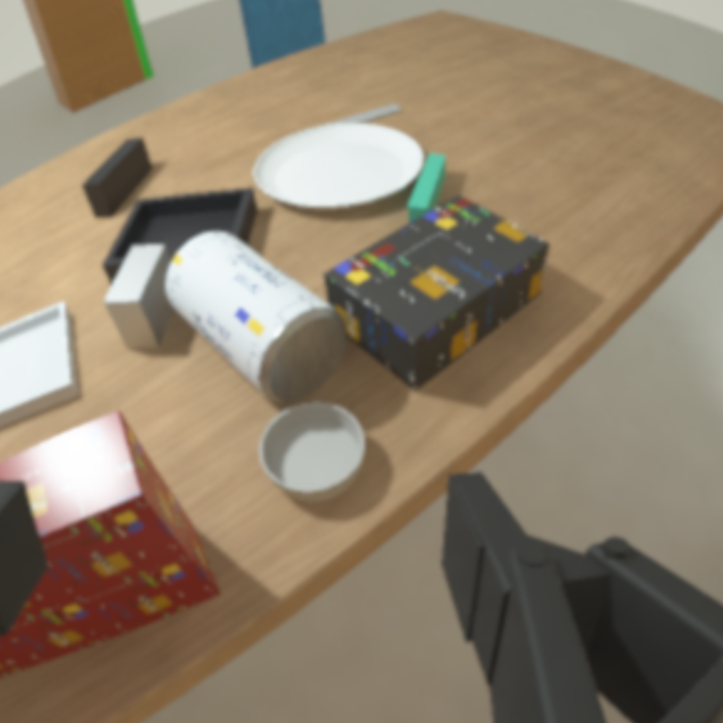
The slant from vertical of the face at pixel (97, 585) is 0 degrees.
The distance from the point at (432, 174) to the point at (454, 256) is 6 inches.
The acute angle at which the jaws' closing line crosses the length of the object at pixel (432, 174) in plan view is 69 degrees.
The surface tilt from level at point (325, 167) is 0 degrees.
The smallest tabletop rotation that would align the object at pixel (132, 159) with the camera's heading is 16 degrees.
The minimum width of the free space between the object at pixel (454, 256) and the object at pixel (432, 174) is 1 inch.
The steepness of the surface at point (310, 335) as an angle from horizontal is 89 degrees.
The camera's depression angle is 48 degrees.
